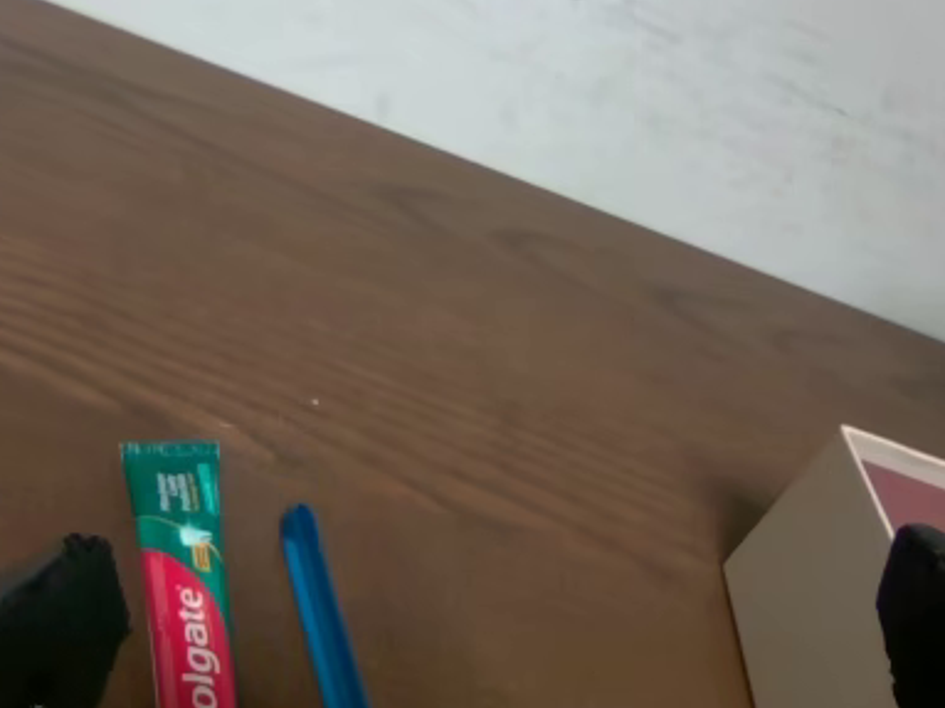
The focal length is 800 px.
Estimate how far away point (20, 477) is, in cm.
27.1
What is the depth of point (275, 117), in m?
0.560
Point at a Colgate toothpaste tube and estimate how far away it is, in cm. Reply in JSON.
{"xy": [171, 469], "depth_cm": 28.3}
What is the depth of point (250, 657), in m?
0.251
